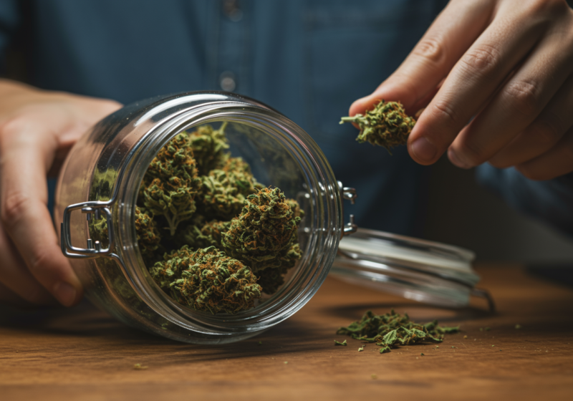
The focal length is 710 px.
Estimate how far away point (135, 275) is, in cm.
28.7
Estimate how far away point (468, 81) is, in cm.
32.3
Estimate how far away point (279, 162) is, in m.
0.35
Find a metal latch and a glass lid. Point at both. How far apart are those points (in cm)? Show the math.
Metal latch: pixel (91, 245), depth: about 29.5 cm
Glass lid: pixel (409, 267), depth: about 37.3 cm
Difference in the image plane: about 14.7 cm
Depth difference = 37.3 - 29.5 = 7.8 cm
Distance = sqrt(difference in the image plane^2 + depth difference^2) = sqrt(14.7^2 + 7.8^2) = 16.6 cm
